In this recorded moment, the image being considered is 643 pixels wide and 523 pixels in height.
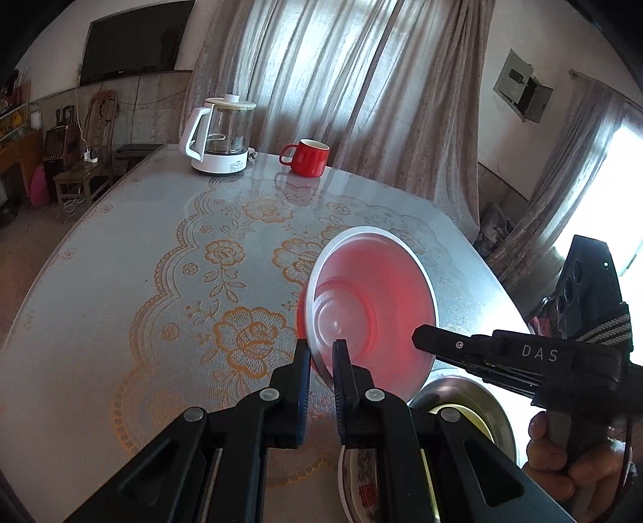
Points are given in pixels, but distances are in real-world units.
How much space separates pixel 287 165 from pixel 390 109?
1.303m

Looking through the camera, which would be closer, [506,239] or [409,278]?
[409,278]

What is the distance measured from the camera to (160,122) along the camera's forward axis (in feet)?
4.035

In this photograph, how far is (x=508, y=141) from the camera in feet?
5.350

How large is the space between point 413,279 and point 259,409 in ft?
0.437

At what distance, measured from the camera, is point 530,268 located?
171.3 centimetres

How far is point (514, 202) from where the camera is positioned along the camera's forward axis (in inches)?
79.30

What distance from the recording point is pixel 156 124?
123.0 cm

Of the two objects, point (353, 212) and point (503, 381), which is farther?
point (353, 212)

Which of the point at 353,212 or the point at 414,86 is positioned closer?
the point at 353,212

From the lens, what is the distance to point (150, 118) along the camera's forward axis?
1.183m

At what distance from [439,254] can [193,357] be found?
513 mm

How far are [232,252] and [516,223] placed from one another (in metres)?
2.876

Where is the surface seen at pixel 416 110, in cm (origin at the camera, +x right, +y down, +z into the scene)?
(67.6, -119.7, 133.1)

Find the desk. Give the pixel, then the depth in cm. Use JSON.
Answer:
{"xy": [141, 301], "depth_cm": 20.8}

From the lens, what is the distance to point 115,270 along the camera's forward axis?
21.8 cm

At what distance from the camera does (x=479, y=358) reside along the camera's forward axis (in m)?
0.119

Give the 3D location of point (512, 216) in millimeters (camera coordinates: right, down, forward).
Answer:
(2134, -713, 2041)
